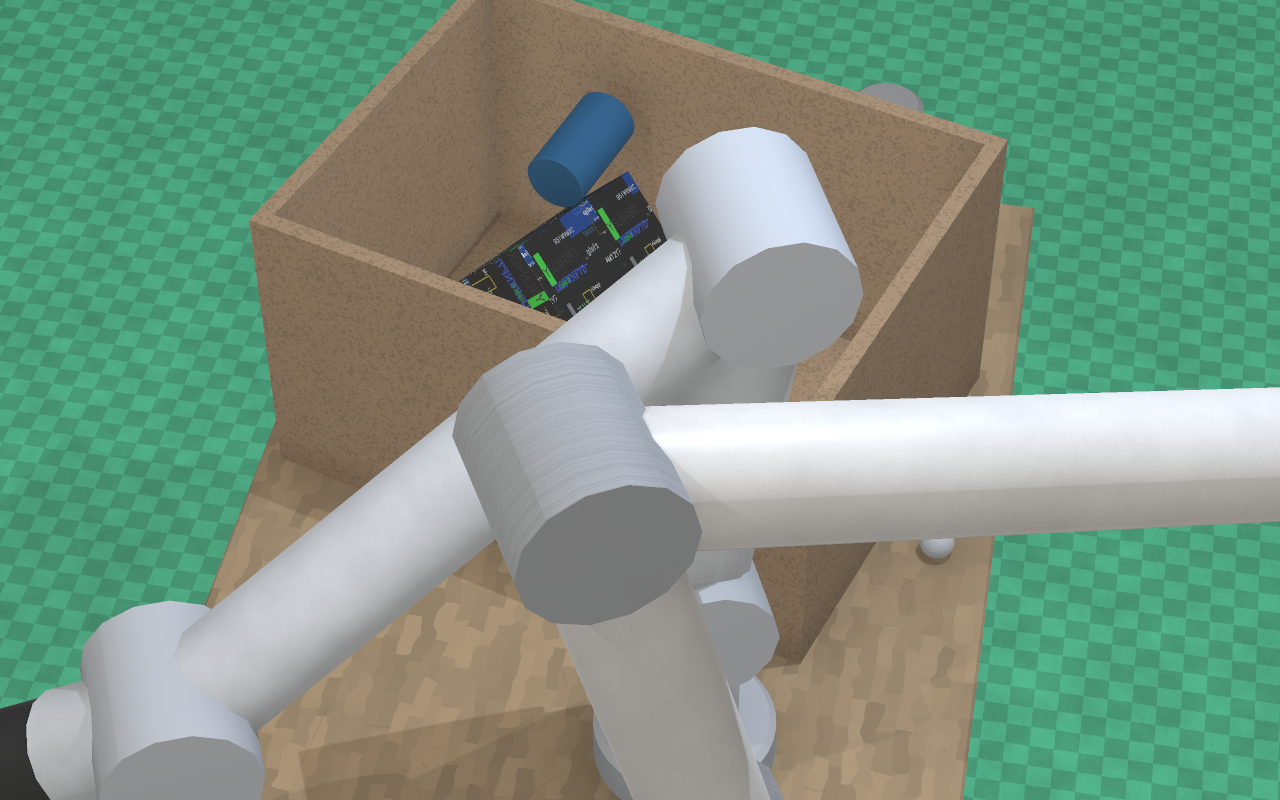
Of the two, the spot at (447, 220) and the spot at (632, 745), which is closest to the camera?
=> spot at (632, 745)
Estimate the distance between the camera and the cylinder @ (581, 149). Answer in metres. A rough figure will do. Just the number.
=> 1.9
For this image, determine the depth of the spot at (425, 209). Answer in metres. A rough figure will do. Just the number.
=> 2.0
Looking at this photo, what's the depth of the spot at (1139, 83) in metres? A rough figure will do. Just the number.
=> 3.4
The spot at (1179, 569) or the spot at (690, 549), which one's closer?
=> spot at (690, 549)
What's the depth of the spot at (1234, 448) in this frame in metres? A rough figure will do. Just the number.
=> 1.3
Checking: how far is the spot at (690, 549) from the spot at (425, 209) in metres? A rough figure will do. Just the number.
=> 0.8
